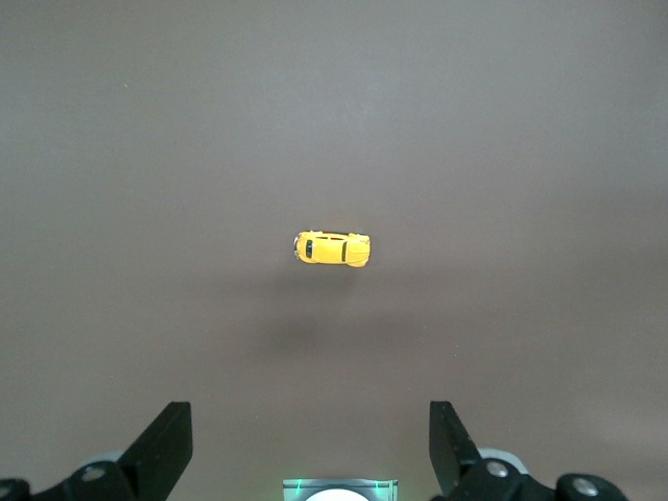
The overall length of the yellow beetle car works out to 0.109 metres.
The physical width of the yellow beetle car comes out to 0.045 metres.
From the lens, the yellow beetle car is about 0.569 metres away.
